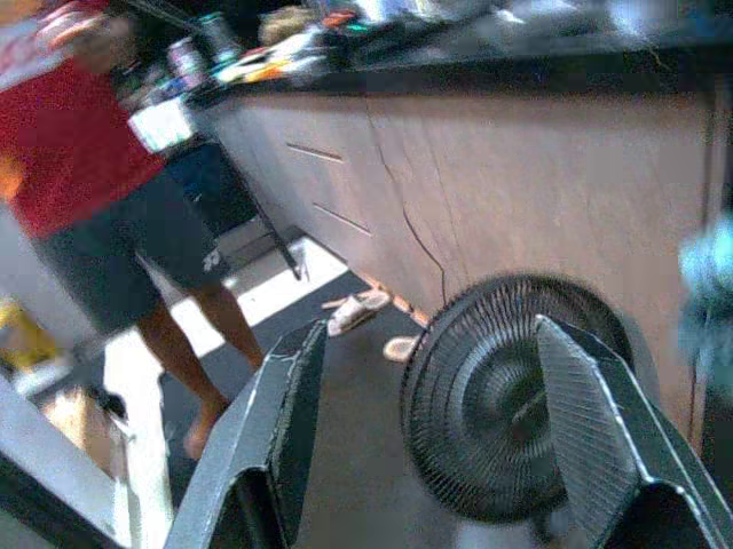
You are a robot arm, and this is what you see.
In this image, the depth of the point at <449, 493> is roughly 22.0 in.
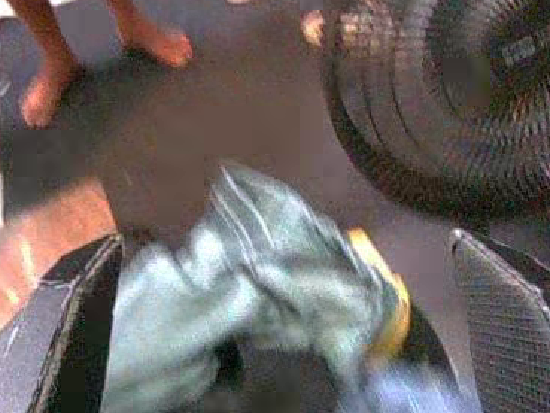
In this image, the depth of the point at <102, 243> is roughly 4.2 in.
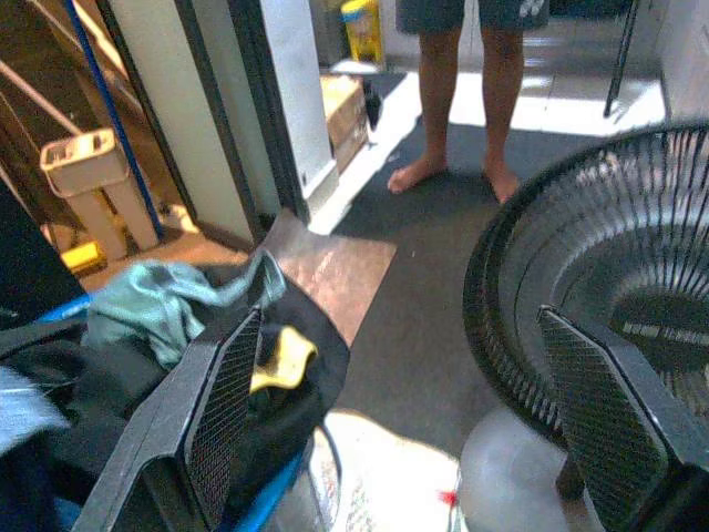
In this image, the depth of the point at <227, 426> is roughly 3.4 in.
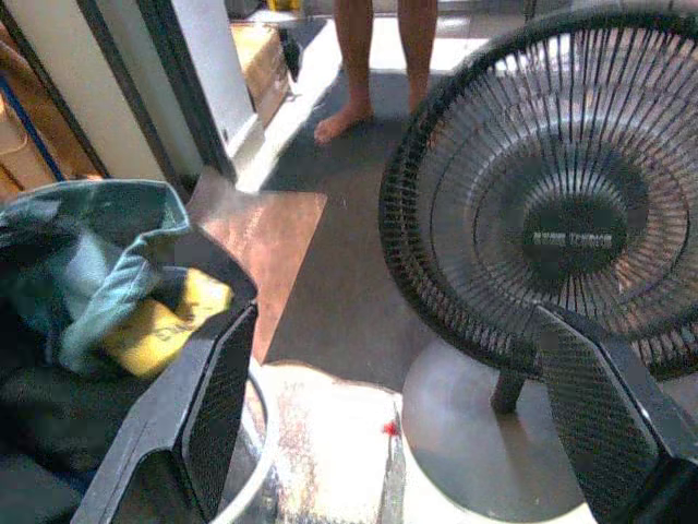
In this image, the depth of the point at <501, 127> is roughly 14.0 in.
